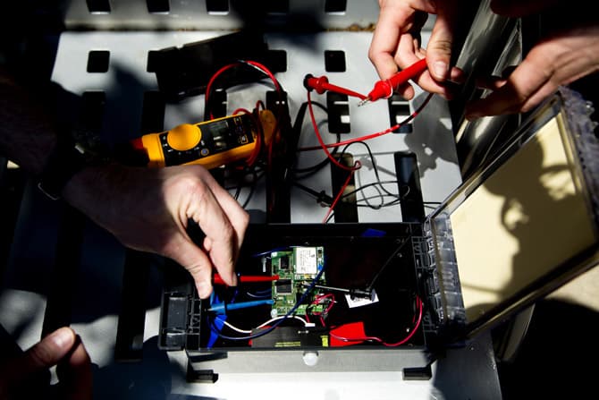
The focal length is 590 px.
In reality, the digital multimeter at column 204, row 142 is 6.0 cm wide.
